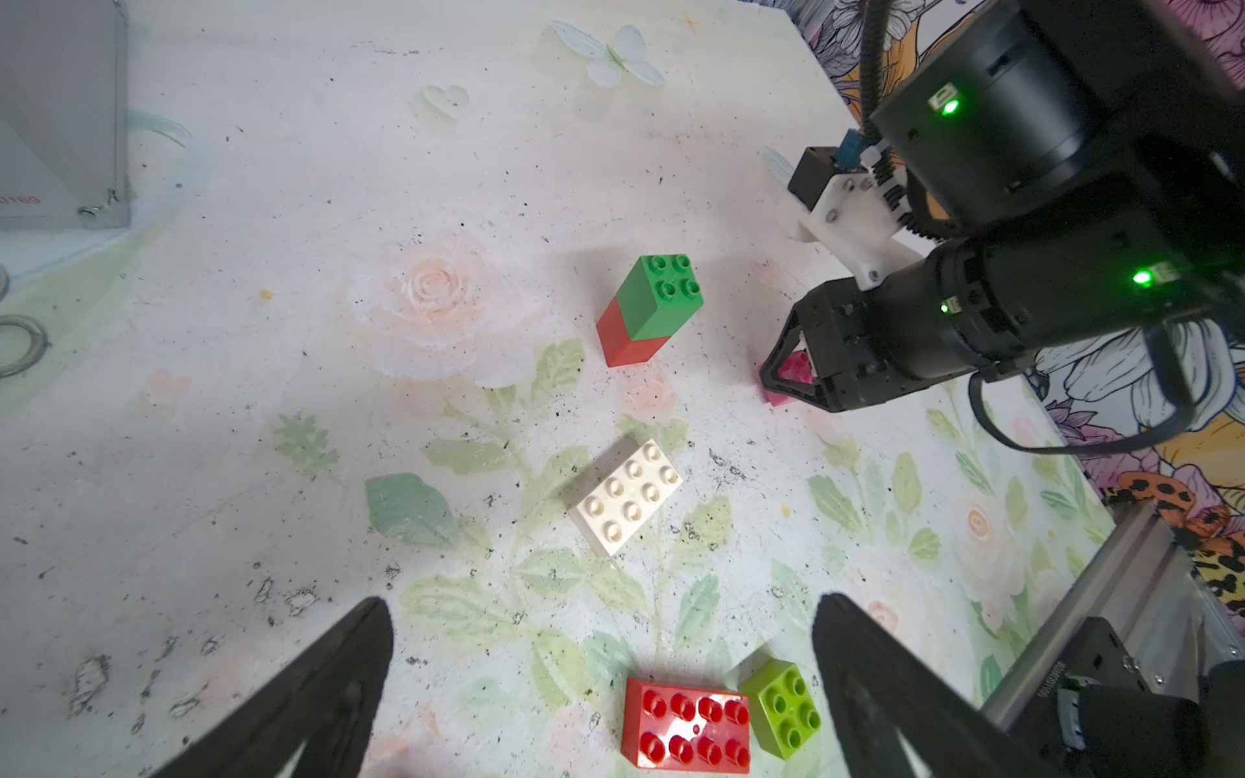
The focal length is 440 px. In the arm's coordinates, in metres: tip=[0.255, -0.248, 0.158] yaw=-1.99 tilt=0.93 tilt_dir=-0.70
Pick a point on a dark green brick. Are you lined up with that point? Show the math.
Dark green brick: at (659, 293)
Where the gripper would land if lowered vertically: (510, 597)
Offset right in the picture ≈ 0.060 m
Offset up in the picture ≈ 0.144 m
Picture right, in the arm's axes = (cos(yaw), sin(yaw)) = (cos(-1.99), sin(-1.99)) = (-0.407, -0.913)
Picture up, in the arm's axes = (-sin(yaw), cos(yaw)) = (0.913, -0.407)
Move = offset right · picture right + offset up · picture up = 0.060 · (-0.407, -0.913) + 0.144 · (0.913, -0.407) = (0.107, -0.113) m
Goal = tip + move = (0.255, -0.248) + (0.107, -0.113) = (0.362, -0.361) m
Length of the move = √(0.107² + (-0.113)²) = 0.156 m
Lined up (within 0.02 m)? 0.156 ≥ 0.02, so no
